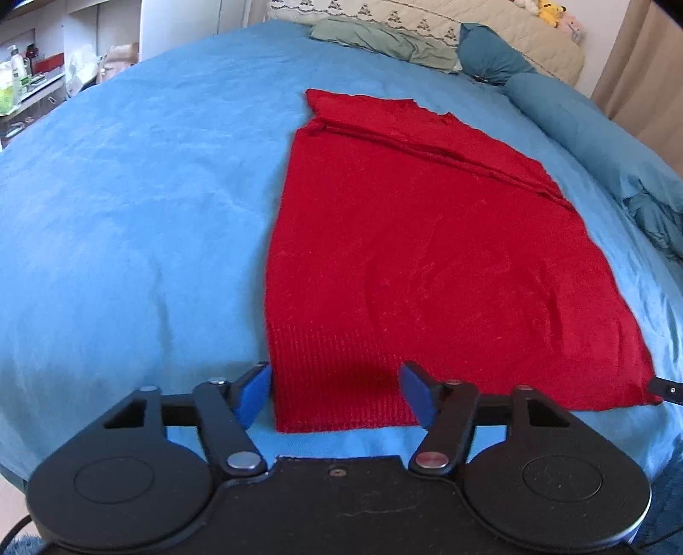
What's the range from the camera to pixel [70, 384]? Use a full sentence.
The distance from the camera to pixel [70, 384] comes out to 12.6 cm.
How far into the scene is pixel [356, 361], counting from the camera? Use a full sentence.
From the lens, pixel [356, 361] is about 17.5 cm away.
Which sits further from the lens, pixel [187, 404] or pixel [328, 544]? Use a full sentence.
Between pixel [328, 544] and pixel [187, 404], the one lying at greater depth is pixel [187, 404].
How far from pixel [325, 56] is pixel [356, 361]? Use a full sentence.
Measured in 3D, the distance from pixel [356, 361] to pixel [325, 56] is 88.1 cm.
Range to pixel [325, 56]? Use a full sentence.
Pixel [325, 56] is at a depth of 69.6 cm.
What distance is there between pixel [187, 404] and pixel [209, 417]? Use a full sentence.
As the crow flies, pixel [187, 404] to pixel [209, 417] is 1.4 cm.
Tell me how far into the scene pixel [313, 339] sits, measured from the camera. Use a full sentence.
Measured from the camera, pixel [313, 339] is 17.7 cm away.
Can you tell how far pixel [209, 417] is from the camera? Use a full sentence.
The depth of pixel [209, 417] is 7.8 cm.
